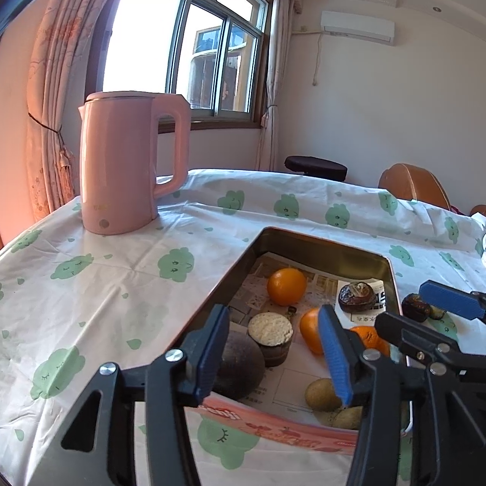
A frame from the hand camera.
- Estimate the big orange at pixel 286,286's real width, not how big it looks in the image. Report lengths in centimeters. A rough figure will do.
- 4 cm.
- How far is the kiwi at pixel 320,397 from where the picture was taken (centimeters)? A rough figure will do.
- 12 cm.
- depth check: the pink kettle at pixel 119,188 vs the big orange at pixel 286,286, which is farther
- The pink kettle.
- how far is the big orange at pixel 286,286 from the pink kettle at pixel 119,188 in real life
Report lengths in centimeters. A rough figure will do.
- 27 cm.
